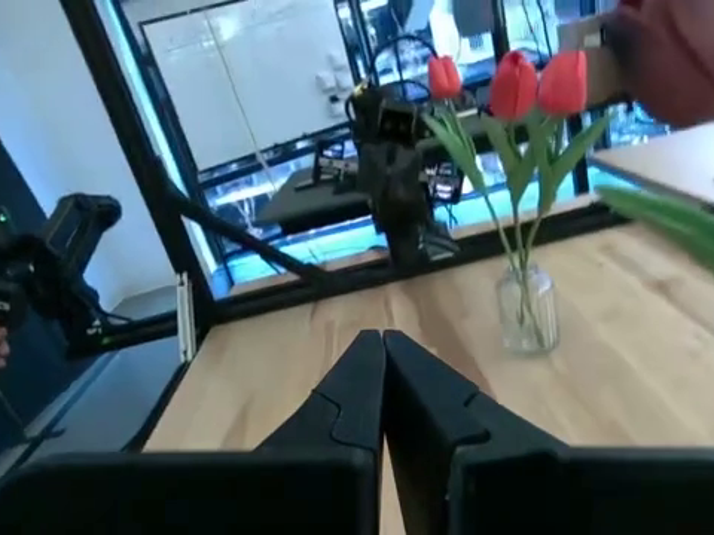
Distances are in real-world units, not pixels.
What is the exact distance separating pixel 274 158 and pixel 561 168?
2890mm

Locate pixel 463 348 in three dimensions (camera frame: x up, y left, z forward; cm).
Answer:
(-9.7, -12.6, 57.9)

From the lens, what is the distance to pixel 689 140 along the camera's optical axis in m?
1.083

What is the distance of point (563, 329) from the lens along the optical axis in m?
0.563

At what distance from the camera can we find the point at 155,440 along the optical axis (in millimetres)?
560

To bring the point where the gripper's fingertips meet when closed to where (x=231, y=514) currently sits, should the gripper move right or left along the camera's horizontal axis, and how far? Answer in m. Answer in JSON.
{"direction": "left", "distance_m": 0.016}

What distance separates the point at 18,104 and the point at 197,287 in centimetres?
275.2

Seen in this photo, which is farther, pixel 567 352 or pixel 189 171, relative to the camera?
pixel 189 171

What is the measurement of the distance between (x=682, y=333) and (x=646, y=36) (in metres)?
0.448

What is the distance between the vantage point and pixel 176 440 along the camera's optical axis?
0.550m

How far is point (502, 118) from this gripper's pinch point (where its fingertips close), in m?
0.311

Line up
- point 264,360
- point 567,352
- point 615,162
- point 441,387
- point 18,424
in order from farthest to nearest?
point 18,424
point 615,162
point 264,360
point 567,352
point 441,387

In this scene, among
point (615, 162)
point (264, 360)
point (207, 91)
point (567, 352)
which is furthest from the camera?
point (207, 91)

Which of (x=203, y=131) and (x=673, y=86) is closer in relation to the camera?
(x=673, y=86)

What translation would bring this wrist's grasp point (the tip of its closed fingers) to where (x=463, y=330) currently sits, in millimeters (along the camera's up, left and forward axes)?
(-61, -126, 503)

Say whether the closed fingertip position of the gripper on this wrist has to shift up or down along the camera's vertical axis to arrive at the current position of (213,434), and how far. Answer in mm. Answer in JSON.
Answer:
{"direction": "down", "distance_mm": 173}

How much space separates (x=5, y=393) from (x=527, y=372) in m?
2.480

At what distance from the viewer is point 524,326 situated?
52.2 cm

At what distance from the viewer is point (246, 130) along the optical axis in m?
3.014

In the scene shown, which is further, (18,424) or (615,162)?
(18,424)

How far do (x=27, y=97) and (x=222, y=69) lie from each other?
1186 mm

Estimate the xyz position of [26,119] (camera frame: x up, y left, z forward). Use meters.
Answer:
(0.870, 1.948, 2.746)

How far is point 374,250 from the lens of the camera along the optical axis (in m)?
0.950

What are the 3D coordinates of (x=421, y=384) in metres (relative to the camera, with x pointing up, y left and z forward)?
(-0.019, -0.010, 0.078)

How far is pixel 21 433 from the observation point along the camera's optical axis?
7.186 ft

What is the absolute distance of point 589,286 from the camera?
2.076 feet

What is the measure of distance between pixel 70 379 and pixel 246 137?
5.709ft
